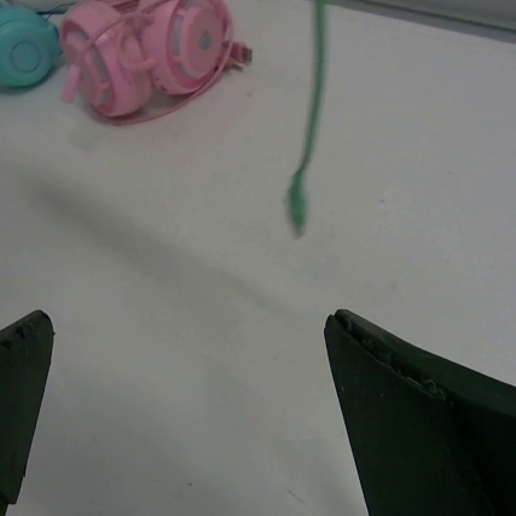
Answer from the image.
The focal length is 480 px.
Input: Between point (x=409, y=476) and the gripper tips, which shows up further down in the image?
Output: point (x=409, y=476)
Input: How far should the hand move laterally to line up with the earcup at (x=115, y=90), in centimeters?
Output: 6.7 left
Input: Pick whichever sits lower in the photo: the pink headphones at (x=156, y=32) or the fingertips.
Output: the fingertips
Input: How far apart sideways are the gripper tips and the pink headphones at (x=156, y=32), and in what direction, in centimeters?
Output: 2.9 left
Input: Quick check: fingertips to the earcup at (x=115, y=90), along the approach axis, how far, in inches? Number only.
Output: 12.1
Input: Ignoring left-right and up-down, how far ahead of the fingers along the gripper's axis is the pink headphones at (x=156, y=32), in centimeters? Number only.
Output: 32.7
